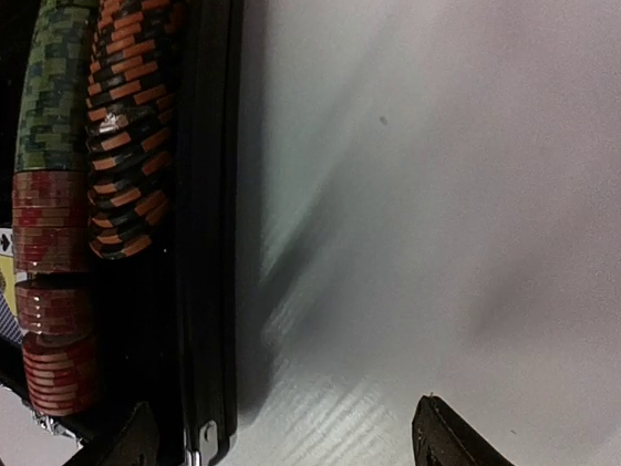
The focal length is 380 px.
> Estimate the camera's range to the spot at pixel 390,446. Use cm. Roughly is fine. Digits only.
12
> Looking at this photo, what's the depth of the spot at pixel 424,140 in cm? Roughly is fine. Digits only.
11
> Tell me the distance between the camera and the spot at pixel 140,17. Use cm. Roughly is fine. Digits only.
10
> What is the depth value of the spot at pixel 304,348 in cm? Roughly is fine. Digits only.
13
